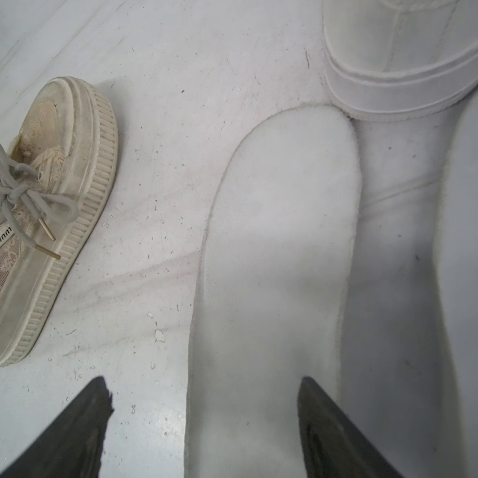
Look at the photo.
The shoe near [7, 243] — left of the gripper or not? Yes.
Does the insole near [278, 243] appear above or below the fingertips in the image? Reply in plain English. The insole near [278, 243] appears above the fingertips in the image.
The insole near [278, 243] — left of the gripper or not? No.
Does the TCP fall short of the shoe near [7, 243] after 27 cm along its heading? No.
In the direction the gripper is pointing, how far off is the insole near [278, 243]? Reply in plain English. Along the tool axis, the insole near [278, 243] sits beyond the tool tip by 7.4 cm.
